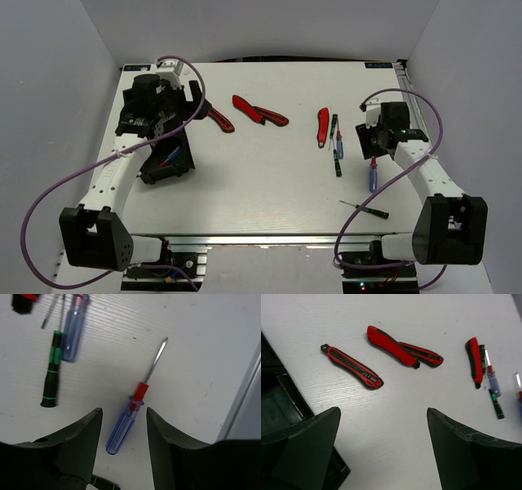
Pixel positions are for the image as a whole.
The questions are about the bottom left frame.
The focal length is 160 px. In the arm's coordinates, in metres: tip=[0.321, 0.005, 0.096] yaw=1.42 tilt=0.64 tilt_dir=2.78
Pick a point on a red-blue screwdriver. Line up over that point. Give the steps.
Red-blue screwdriver: pixel (124, 426)
Where the gripper would land: (117, 390)
Gap right in the image ≈ 0.009 m
Gap up in the image ≈ -0.052 m
Image right, in the arm's axes = (cos(yaw), sin(yaw)) = (cos(1.42), sin(1.42)) = (0.150, 0.989)
Image up, in the arm's axes = (-sin(yaw), cos(yaw)) = (-0.989, 0.150)
Move = gap right × image right + gap up × image up = 0.009 × (0.150, 0.989) + (-0.052) × (-0.989, 0.150) = (0.053, 0.001) m
Target = tip + move = (0.321, 0.005) + (0.053, 0.001) = (0.374, 0.006) m
Length of the move = √(0.053² + 0.001²) = 0.053 m
Already lined up (within 0.02 m)? 0.053 ≥ 0.02, so no
